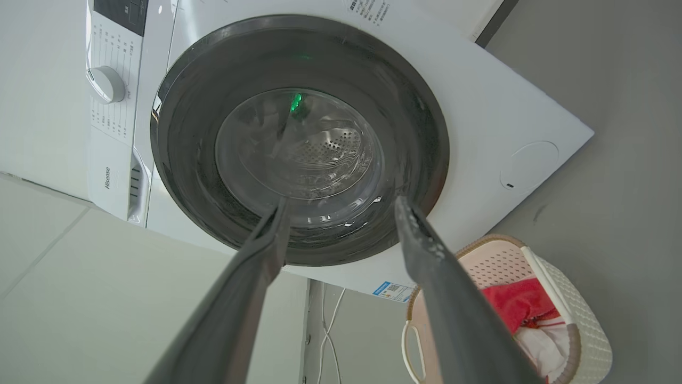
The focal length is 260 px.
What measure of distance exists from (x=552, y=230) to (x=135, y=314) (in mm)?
1554

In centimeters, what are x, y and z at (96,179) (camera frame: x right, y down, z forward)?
(-50.1, -2.0, 52.2)

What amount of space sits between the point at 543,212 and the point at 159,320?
1494 millimetres

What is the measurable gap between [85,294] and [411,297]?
4.477ft

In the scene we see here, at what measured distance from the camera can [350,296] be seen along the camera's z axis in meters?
1.222

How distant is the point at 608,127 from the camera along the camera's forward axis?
487 mm

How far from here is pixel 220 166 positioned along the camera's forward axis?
48.3 cm

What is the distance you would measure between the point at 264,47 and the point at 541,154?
54.0 centimetres

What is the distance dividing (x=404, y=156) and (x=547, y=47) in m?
0.617

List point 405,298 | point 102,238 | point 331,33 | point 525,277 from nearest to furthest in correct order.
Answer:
point 331,33
point 525,277
point 405,298
point 102,238

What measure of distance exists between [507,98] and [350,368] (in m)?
1.056

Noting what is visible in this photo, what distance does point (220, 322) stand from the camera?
0.066m

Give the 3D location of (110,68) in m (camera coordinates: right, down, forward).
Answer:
(-0.360, -0.191, 0.396)

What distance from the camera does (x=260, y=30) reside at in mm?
309

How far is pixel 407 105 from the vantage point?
0.383 meters

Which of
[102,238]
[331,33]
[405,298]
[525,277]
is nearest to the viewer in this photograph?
[331,33]

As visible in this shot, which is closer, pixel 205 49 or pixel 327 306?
pixel 205 49

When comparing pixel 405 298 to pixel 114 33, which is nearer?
pixel 114 33

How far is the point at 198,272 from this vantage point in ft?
4.445

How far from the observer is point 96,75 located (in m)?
0.387

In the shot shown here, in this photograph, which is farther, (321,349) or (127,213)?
(321,349)

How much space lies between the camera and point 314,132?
0.484m

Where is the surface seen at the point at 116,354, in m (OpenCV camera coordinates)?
(-0.906, 0.679, 1.013)
